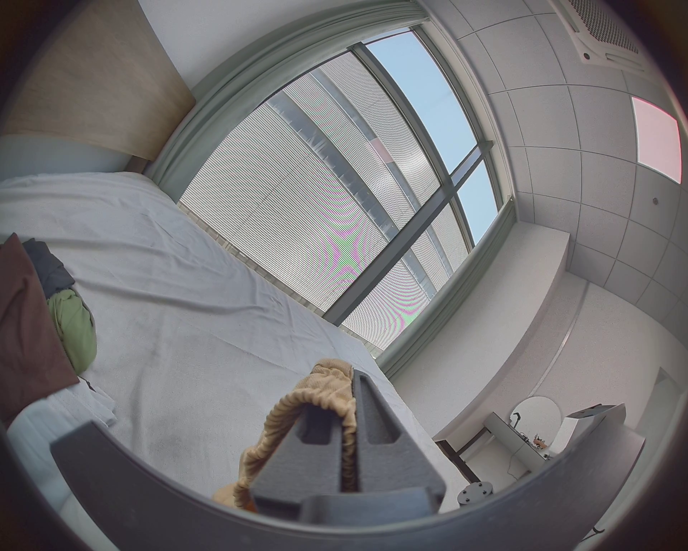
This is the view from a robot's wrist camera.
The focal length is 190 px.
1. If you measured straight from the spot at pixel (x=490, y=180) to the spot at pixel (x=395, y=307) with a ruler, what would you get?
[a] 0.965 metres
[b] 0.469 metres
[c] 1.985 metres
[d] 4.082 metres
c
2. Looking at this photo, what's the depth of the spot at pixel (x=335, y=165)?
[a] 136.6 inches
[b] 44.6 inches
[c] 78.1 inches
b
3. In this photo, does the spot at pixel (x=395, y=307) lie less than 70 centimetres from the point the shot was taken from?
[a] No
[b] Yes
a
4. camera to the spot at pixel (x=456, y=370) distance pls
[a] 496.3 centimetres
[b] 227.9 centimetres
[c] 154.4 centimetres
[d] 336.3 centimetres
c
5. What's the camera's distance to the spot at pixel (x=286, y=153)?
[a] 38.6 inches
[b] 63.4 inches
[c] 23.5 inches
a
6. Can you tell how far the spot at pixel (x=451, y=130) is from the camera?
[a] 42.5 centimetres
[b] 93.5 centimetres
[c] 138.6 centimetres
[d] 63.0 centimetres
c
